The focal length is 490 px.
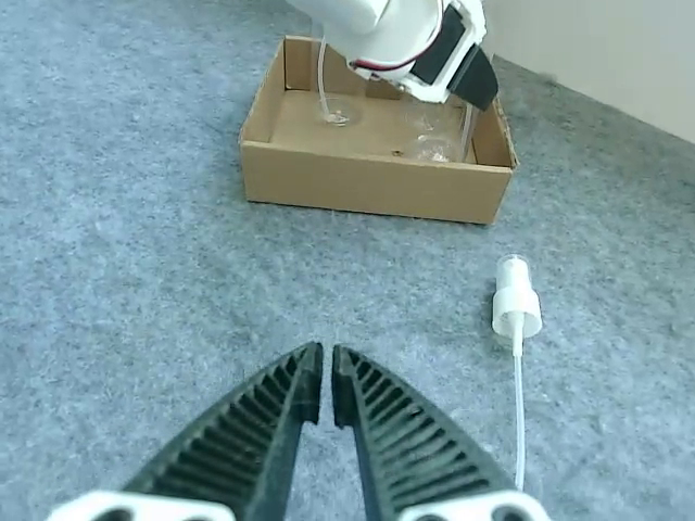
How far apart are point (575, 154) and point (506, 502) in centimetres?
34.8

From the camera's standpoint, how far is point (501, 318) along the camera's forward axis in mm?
238

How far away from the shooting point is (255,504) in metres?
0.076

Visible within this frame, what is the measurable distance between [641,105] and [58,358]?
0.456 metres

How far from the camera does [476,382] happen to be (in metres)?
0.225

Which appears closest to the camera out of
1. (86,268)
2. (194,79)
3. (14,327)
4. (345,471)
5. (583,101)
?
(345,471)

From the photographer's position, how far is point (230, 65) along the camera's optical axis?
421 mm

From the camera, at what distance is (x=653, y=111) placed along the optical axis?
41.1 centimetres

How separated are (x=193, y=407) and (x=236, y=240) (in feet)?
0.332

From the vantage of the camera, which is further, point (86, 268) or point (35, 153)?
point (35, 153)

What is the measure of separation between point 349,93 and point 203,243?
19.3 cm

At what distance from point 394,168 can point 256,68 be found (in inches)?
8.48

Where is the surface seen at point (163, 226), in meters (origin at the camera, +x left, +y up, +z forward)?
(0.112, 0.020, 0.277)

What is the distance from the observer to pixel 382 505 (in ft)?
0.254

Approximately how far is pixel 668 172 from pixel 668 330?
16.3cm

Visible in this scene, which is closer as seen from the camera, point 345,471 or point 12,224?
point 345,471

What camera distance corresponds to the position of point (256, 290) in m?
0.251

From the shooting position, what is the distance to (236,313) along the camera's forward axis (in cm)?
24.0

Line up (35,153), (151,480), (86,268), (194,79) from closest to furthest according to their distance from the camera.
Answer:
(151,480) → (86,268) → (35,153) → (194,79)

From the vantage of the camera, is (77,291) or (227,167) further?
(227,167)

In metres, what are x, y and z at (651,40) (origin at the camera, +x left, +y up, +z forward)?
(-0.231, 0.176, 0.389)

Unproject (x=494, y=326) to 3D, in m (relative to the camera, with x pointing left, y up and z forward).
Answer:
(-0.066, -0.032, 0.241)

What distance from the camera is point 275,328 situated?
0.775 feet
